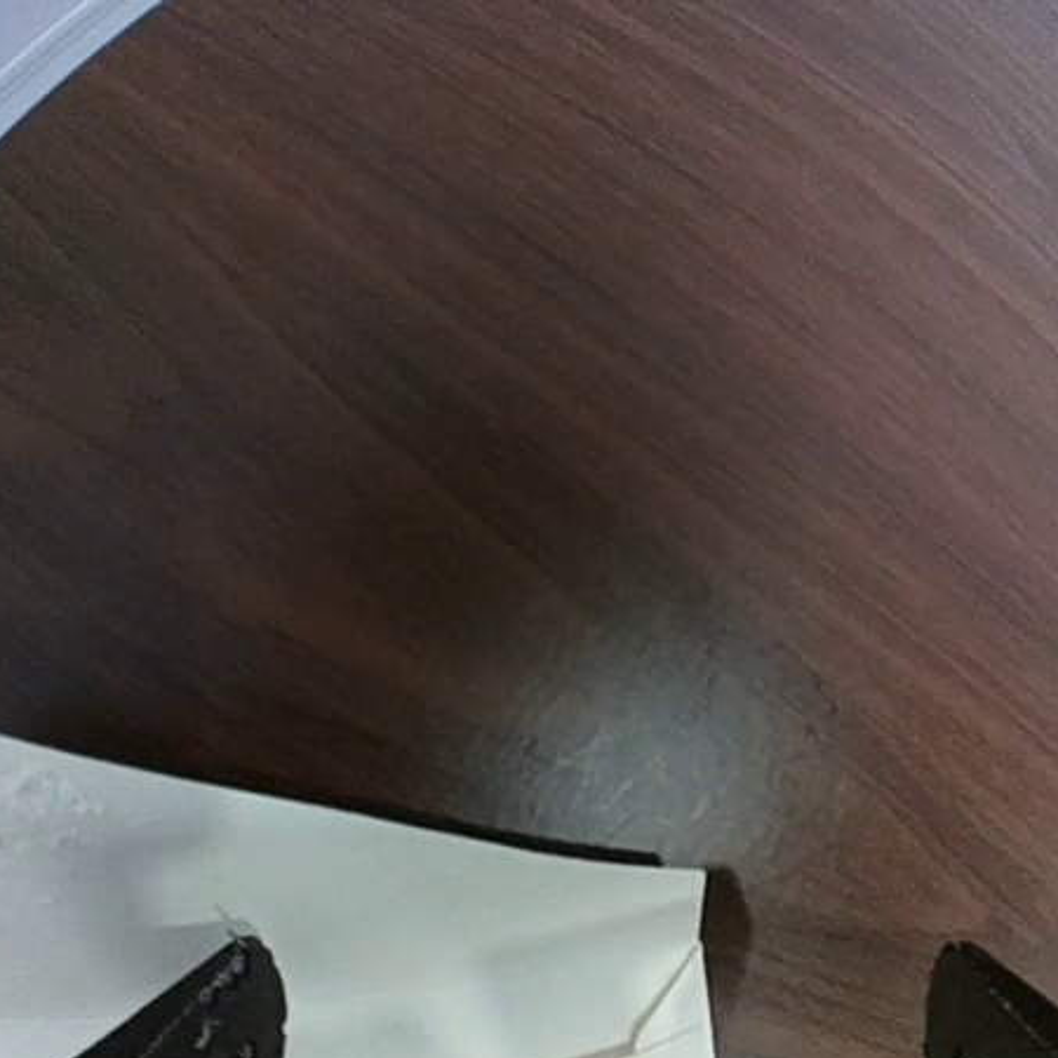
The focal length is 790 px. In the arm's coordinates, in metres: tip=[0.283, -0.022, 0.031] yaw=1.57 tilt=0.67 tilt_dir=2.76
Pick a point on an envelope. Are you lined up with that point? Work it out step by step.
Envelope: pixel (412, 988)
Where the gripper would land if lowered straight down: (562, 951)
Offset right in the picture ~ -0.023 m
Offset up in the picture ~ -0.005 m
Picture right, in the arm's axes = (cos(yaw), sin(yaw)) = (cos(1.57), sin(1.57)) = (0.001, 1.000)
Picture up, in the arm's axes = (-sin(yaw), cos(yaw)) = (-1.000, 0.001)
Move = offset right * picture right + offset up * picture up = -0.023 * (0.001, 1.000) + (-0.005) * (-1.000, 0.001) = (0.005, -0.023) m
Target = tip + move = (0.283, -0.022) + (0.005, -0.023) = (0.288, -0.045) m
Distance to move = sqrt(0.005**2 + (-0.023)**2) = 0.024 m
Lined up (within 0.02 m)? 0.024 >= 0.02, so no
